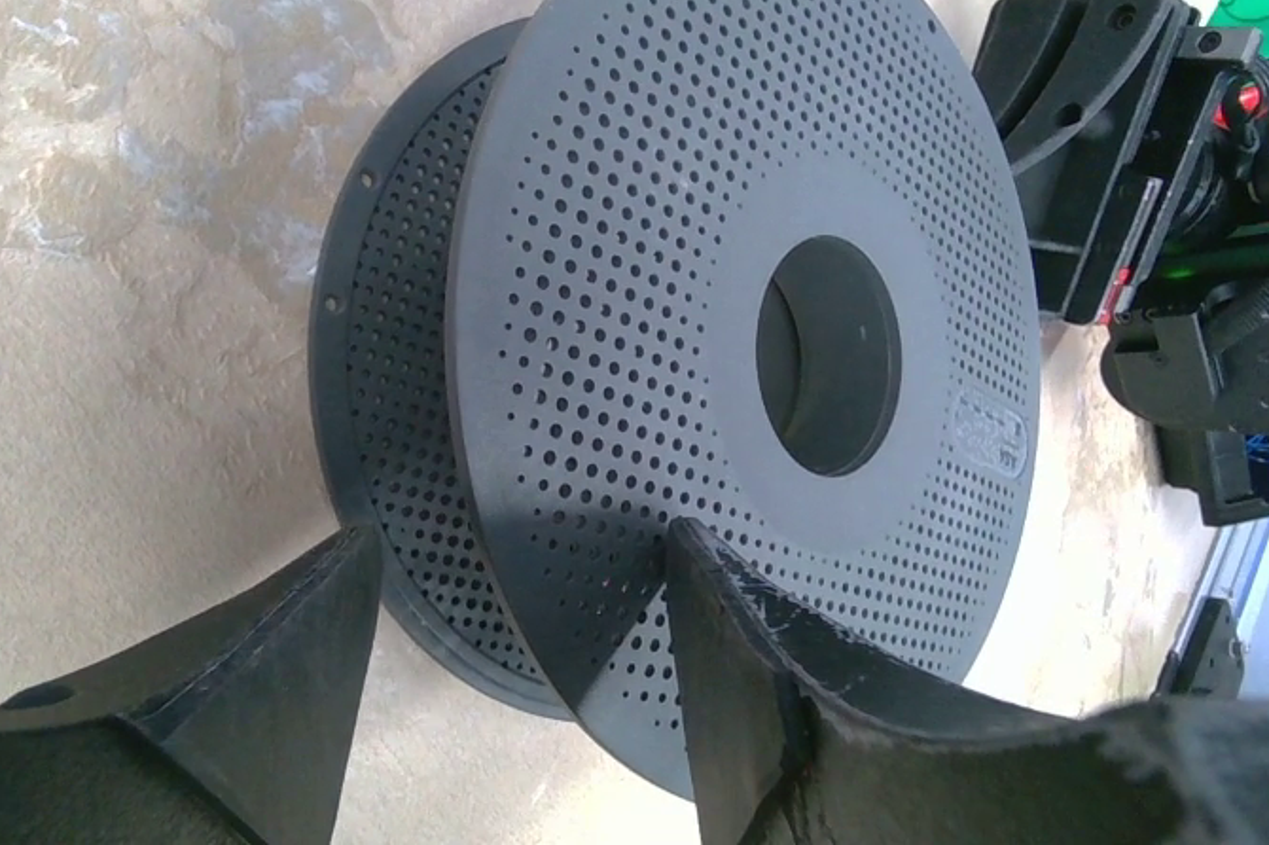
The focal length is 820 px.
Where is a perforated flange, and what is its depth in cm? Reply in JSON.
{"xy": [396, 484], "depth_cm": 18.9}
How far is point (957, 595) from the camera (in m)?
0.21
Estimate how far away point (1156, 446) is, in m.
0.49
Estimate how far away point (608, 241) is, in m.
0.14
